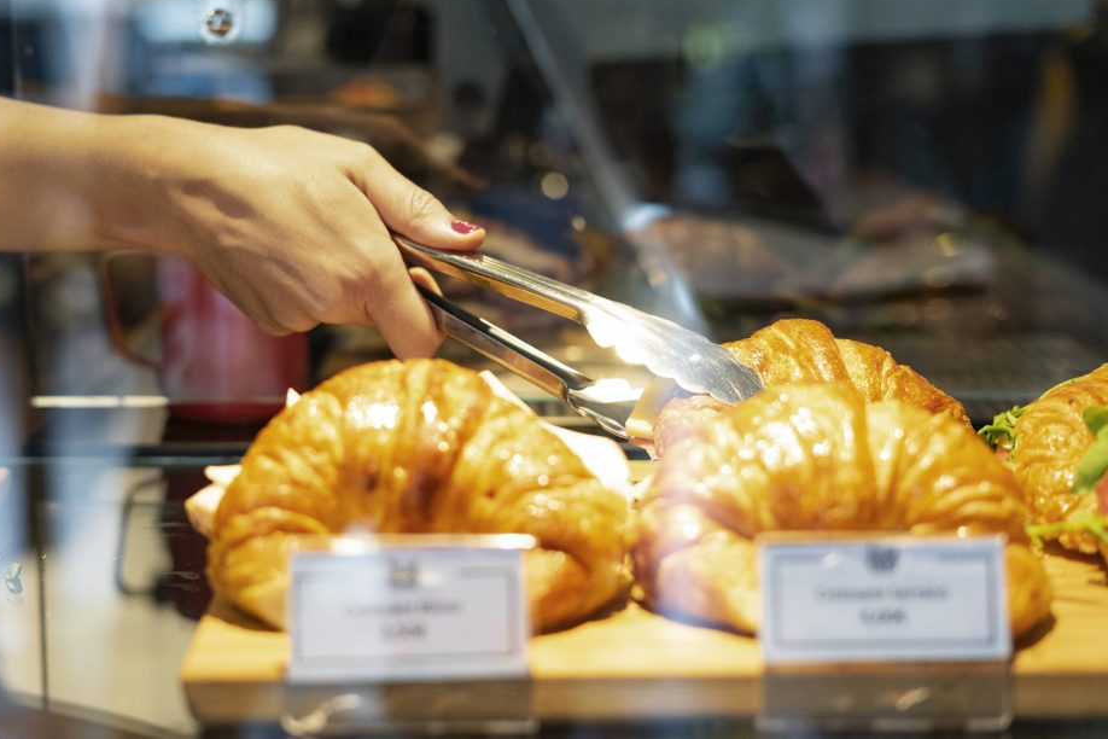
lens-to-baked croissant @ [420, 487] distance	630 millimetres
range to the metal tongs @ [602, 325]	737 millimetres
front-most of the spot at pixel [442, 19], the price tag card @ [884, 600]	the price tag card @ [884, 600]
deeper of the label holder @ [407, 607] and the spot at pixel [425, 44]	the spot at pixel [425, 44]
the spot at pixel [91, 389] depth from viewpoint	981 millimetres
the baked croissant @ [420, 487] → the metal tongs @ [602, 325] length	138 millimetres
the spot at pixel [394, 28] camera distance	1015 millimetres
